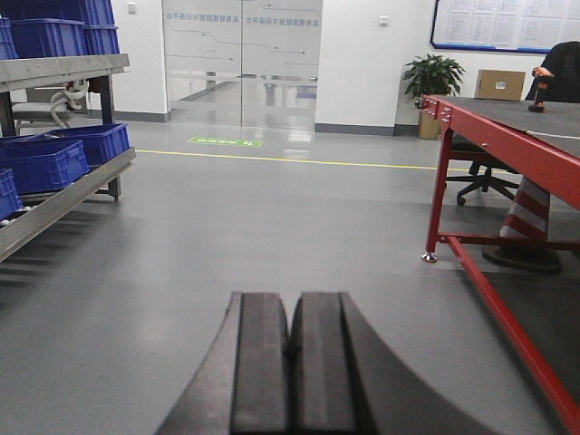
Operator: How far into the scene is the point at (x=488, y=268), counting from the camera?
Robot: 2251mm.
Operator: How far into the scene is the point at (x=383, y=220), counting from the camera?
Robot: 2817mm.
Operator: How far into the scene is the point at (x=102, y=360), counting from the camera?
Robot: 1496mm.
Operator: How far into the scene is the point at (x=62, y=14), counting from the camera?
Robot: 2207mm.
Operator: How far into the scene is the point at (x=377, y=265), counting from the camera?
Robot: 2220mm.
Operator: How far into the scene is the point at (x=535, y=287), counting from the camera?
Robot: 2090mm.
